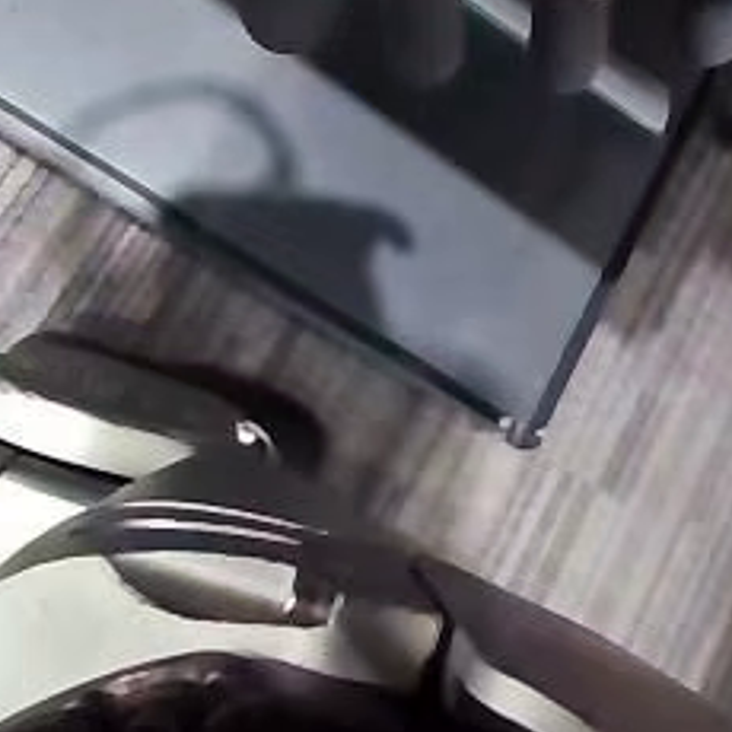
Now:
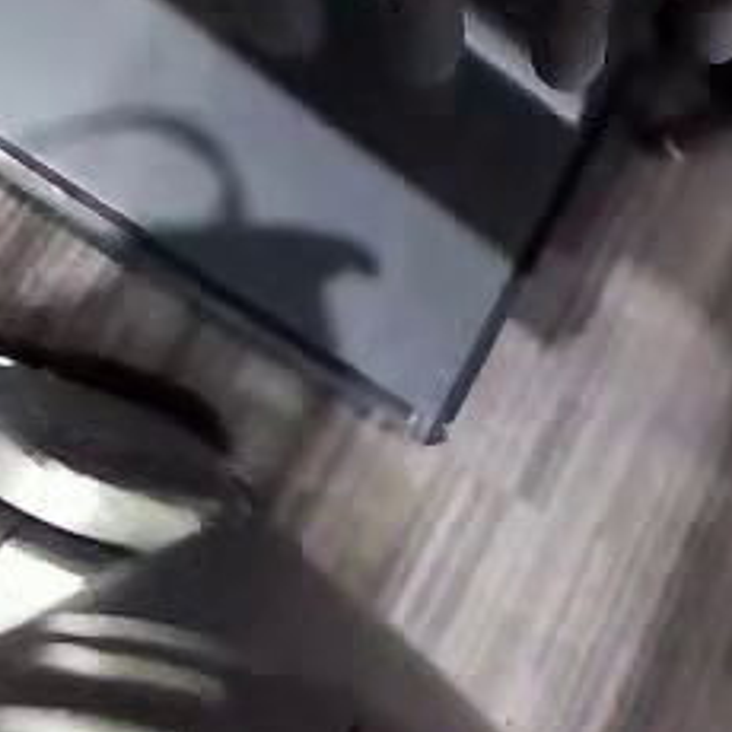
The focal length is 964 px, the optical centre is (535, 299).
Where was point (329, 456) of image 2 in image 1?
[421, 453]
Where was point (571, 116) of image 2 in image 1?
[651, 117]
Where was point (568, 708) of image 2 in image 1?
hidden
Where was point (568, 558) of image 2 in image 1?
[654, 546]
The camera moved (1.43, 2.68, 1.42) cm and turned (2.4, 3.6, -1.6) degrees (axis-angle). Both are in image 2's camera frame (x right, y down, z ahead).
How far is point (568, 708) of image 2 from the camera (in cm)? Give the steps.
Same point in image 1: hidden, so can't triangulate
Estimated depth ≈ 67.6 cm
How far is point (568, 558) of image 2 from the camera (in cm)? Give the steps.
Same point in image 1: (654, 546)
Lens distortion: small
Corrected for the turn = (654, 546) rotated by (-2.4, -3.6, 1.6) degrees = (586, 590)
Disparity in y = 590 - 558 = 32 px
Pixels from centre = 590 - 299 = 291 px
Depth = (focal length * move down - pixels from centre * move ahead) / disparity = (964 * 2.68 - 291 * 1.42) / 32 = (2583.52 - 413.22) / 32 = 2170.3 / 32 = 67.8 cm
